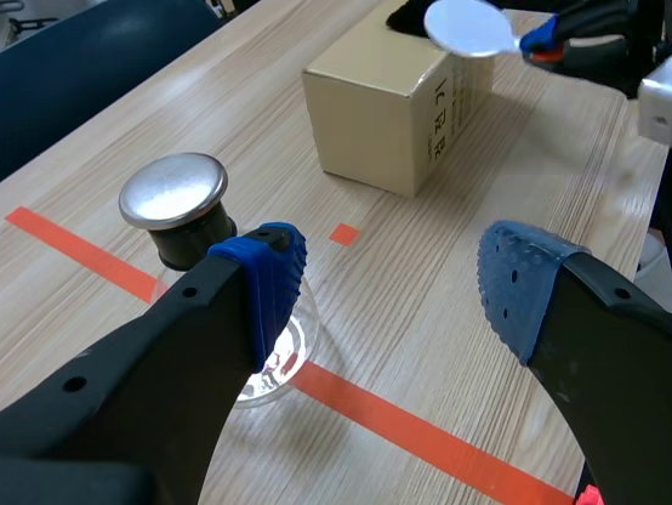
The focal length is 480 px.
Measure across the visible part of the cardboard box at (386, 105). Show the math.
Real size ≈ 14.7 cm
Edges: (321, 166), (446, 52)
Size in pixels = √((446 − 321)² + (166 − 52)²) = 169 px
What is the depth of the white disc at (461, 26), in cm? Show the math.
Real size ≈ 7.0 cm
Edges: (425, 26), (511, 26)
Size in pixels = 511 − 425 = 86 px
Distance = focal length × real size / size in pixels = 480 × 7.0 / 86 = 39.1 cm
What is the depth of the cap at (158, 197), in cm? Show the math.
Real size ≈ 4.8 cm
Edges: (122, 216), (222, 166)
Size in pixels = √((222 − 122)² + (216 − 166)²) = 112 px
Distance = focal length × real size / size in pixels = 480 × 4.8 / 112 = 20.6 cm
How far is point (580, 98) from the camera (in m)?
0.466
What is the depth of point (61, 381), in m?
0.068
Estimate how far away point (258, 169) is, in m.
0.463
